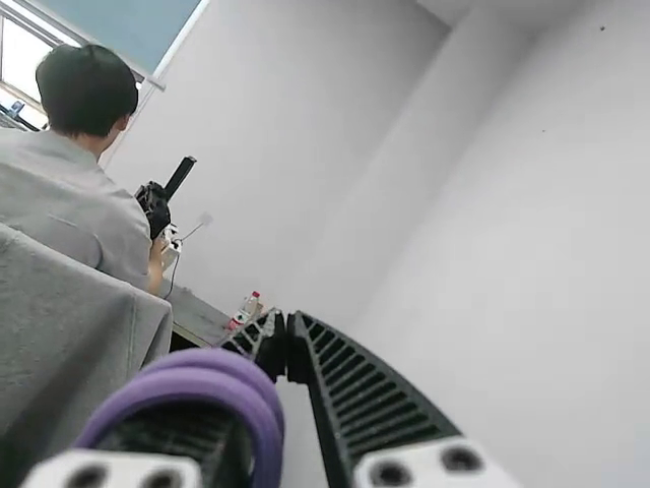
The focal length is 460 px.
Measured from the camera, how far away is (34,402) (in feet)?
2.116

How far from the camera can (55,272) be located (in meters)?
0.641

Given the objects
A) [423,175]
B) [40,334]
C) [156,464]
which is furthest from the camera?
[423,175]

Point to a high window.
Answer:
[96, 22]

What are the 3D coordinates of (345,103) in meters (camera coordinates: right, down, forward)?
(0.129, -0.648, 2.188)

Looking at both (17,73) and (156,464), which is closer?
(156,464)

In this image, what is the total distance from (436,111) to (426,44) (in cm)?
59.2

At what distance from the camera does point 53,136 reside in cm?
86.0

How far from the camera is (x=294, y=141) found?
7.106 ft

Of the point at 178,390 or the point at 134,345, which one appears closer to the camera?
the point at 178,390

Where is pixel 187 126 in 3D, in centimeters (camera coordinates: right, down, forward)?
(-61.0, -52.5, 213.9)

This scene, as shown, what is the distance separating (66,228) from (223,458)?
0.825 m

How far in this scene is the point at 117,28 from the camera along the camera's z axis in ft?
7.078

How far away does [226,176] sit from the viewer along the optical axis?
6.996 feet

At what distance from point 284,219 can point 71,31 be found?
4.330ft

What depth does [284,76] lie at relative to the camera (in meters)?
2.185

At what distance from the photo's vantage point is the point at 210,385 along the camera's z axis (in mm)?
95

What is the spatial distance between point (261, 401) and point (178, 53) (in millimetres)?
2332
